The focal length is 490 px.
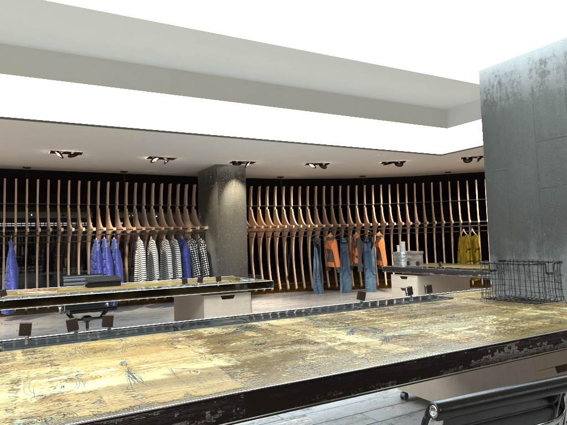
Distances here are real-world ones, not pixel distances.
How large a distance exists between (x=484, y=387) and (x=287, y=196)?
51.5ft

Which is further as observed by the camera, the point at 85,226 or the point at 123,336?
the point at 85,226

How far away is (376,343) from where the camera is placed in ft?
7.09

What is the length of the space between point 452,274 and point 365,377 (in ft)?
17.7

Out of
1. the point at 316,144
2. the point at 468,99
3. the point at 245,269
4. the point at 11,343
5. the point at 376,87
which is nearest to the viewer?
the point at 11,343

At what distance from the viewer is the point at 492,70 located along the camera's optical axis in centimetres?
385

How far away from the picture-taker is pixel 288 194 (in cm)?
1798

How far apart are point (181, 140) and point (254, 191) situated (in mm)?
9220

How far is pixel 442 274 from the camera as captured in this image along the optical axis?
6.89 meters

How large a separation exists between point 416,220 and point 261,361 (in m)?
10.2

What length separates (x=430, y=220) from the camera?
74.5 ft

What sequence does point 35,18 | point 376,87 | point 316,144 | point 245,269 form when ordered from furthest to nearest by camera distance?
point 245,269 → point 316,144 → point 376,87 → point 35,18

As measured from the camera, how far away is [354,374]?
1.70m

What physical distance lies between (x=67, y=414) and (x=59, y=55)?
3.35 m

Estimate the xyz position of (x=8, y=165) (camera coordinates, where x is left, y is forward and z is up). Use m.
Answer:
(5.17, 9.23, 0.73)

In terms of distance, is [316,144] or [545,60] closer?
[545,60]

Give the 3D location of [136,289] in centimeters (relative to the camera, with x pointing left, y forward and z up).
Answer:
(150, 502, -88)

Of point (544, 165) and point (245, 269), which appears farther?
point (245, 269)

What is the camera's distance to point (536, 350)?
2194mm

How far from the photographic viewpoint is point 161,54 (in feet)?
13.3

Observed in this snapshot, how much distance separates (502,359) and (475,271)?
4601 millimetres

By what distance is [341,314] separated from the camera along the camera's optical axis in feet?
10.0

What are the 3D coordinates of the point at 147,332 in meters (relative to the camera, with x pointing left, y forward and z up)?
(0.71, 2.55, -0.67)
